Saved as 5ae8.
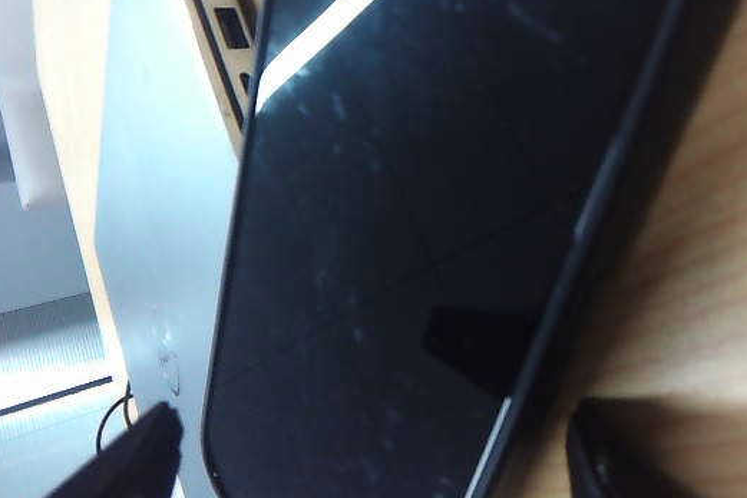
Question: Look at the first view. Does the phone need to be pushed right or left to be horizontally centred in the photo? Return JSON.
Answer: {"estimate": "left"}

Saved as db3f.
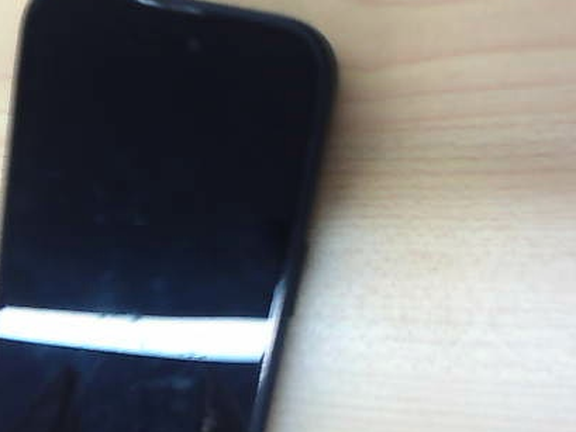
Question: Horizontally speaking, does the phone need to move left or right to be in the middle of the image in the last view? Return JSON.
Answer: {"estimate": "right"}

